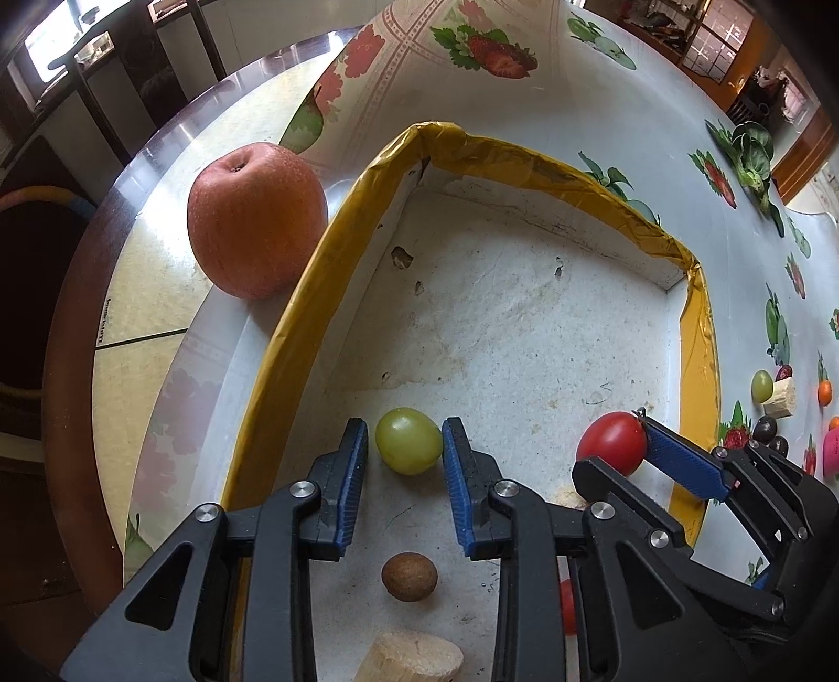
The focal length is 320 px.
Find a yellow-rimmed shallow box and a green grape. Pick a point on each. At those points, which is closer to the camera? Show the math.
Yellow-rimmed shallow box: at (476, 280), depth ≈ 15.4 cm
Green grape: at (409, 441), depth ≈ 11.2 cm
Comparison: 11.2 < 15.4
Answer: green grape
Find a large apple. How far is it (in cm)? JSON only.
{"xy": [257, 216], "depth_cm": 10.9}
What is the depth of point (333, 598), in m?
0.108
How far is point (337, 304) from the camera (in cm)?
12.4
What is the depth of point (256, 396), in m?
0.088
